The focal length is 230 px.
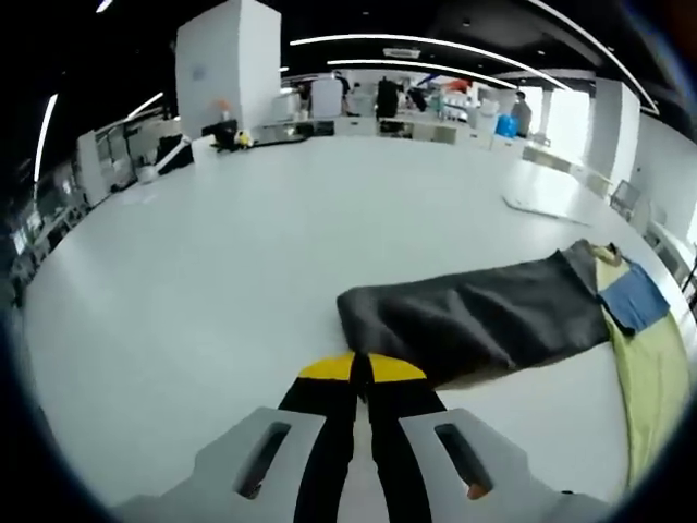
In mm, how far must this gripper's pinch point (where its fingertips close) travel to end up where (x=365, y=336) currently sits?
17

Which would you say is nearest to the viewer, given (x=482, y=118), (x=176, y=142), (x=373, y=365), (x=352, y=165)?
(x=373, y=365)

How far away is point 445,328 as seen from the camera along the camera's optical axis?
14.3 centimetres

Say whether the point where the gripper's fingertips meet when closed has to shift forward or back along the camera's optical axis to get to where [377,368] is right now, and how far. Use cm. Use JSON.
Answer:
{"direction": "back", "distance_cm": 3.1}

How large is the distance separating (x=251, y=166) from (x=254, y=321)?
21.10 inches

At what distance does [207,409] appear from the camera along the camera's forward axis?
0.107m

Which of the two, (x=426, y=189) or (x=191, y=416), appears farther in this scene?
(x=426, y=189)

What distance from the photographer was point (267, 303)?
189 mm

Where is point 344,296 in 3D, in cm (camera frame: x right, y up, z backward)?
(-1.0, -2.8, -16.5)

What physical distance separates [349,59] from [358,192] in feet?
22.339

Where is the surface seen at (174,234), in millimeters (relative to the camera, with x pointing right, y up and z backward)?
(-299, 37, -287)

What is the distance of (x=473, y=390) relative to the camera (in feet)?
0.407

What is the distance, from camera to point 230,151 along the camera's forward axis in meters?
0.785

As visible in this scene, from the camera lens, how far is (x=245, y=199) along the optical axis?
1.212 ft

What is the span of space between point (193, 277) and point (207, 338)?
9.5 cm

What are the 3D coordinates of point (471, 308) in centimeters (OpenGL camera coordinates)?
(8.9, -4.1, -16.5)

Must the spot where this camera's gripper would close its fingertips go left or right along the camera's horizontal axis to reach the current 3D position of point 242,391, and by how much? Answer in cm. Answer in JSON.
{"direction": "left", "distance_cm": 7.7}

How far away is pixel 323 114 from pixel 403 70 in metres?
4.955

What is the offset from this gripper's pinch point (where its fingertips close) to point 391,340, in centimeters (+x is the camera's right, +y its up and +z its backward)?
(2.3, -0.2, -1.5)

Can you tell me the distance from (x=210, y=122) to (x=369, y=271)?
9.090 ft

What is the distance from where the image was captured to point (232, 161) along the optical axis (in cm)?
63.2

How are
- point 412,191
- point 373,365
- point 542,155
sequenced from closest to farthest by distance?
point 373,365
point 412,191
point 542,155

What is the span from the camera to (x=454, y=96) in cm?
444.5

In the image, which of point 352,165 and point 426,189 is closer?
point 426,189

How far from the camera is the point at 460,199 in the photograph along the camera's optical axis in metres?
0.365

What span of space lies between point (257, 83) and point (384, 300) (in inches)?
115.03

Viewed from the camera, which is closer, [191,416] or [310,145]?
[191,416]
